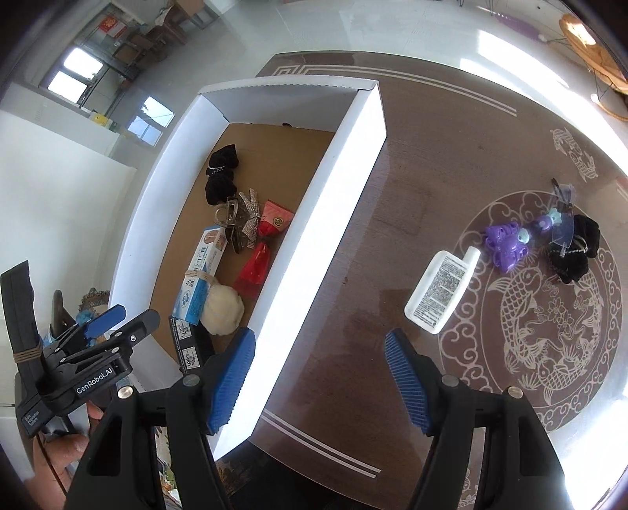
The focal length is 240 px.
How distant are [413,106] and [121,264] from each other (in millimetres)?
533

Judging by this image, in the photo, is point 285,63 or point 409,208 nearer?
point 409,208

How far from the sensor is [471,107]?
9.92 inches

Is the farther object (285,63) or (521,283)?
(285,63)

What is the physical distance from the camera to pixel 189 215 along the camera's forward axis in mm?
385

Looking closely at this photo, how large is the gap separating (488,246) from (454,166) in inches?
4.49

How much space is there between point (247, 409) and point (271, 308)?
0.500ft

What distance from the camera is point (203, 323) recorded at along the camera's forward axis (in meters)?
0.300

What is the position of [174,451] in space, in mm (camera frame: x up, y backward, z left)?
(-50, -43, 39)

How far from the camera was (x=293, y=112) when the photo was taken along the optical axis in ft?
0.964

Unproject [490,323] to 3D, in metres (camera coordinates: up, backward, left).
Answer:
(-0.063, -0.224, -0.199)

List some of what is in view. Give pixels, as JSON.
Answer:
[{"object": "white wall", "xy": [51, 188]}]

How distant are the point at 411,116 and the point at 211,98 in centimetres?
33.1

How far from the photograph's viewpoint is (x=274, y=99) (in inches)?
10.87

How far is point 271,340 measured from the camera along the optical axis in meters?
0.230

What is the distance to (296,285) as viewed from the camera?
23.0 cm

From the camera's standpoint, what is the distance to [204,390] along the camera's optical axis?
70 millimetres

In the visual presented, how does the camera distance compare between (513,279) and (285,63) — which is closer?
(513,279)
